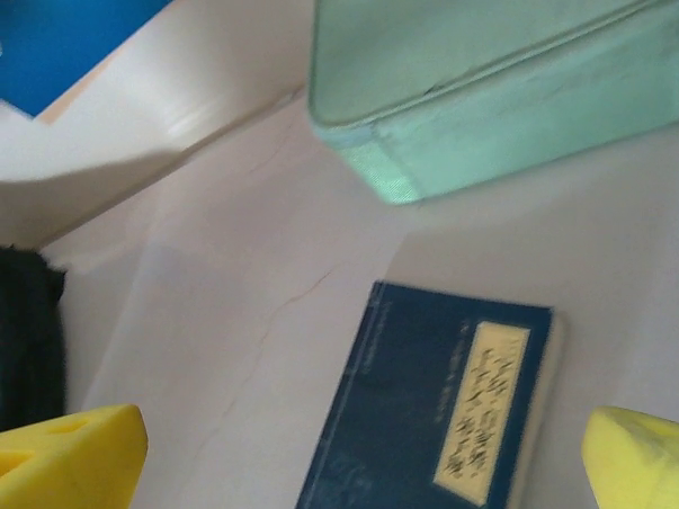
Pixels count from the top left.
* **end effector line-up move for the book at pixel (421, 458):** right 3.3 cm, down 13.4 cm
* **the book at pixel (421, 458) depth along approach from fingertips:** 10.5 cm
